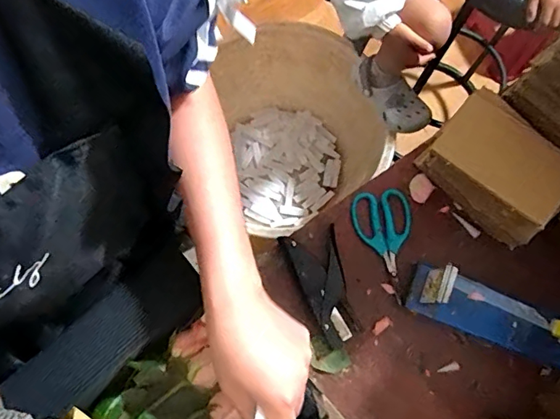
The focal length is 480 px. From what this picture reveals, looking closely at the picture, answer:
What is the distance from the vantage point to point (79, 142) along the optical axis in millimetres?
254

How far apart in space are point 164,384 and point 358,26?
683 millimetres

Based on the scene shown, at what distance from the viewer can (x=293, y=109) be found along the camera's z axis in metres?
1.538

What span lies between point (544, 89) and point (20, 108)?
0.479 metres

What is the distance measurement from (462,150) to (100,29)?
1.330ft

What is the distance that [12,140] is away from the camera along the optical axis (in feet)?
0.793

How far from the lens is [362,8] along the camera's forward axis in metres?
0.809

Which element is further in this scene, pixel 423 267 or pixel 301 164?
pixel 301 164

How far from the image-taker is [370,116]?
1379 mm

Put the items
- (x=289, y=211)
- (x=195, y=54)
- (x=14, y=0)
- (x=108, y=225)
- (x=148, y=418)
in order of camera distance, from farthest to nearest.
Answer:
(x=289, y=211) → (x=148, y=418) → (x=195, y=54) → (x=108, y=225) → (x=14, y=0)

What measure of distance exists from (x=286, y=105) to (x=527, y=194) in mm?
1115

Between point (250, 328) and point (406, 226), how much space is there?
1.012 feet

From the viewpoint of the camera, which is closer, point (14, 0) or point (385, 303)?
point (14, 0)

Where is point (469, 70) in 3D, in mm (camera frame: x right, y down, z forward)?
(587, -431, 1483)

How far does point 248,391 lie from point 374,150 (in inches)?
44.10

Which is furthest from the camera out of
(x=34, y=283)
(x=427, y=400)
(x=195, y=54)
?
(x=427, y=400)

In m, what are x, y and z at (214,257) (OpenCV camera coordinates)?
(-0.054, 0.039, 0.393)

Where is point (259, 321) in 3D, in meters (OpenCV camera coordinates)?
(-0.017, 0.093, 0.397)

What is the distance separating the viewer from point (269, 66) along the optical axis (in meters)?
1.339

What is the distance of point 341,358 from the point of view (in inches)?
23.64

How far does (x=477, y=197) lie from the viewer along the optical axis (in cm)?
54.7

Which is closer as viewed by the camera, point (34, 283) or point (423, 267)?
point (34, 283)

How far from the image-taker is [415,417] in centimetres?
58.2
